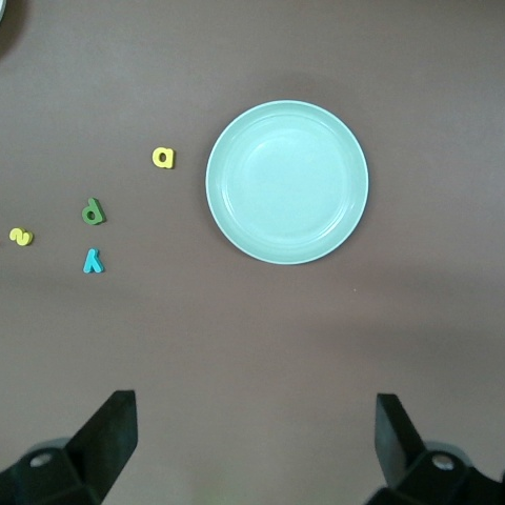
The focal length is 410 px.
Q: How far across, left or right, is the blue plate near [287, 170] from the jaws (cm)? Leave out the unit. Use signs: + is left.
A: -1.5
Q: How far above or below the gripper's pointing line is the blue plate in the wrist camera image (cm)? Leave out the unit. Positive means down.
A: -12.3
